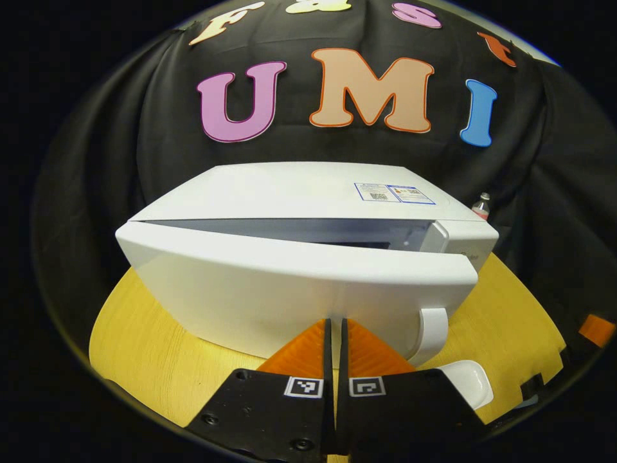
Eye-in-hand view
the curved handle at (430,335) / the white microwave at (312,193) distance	18 cm
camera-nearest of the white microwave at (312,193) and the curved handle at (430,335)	The curved handle
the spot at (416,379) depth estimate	5 cm
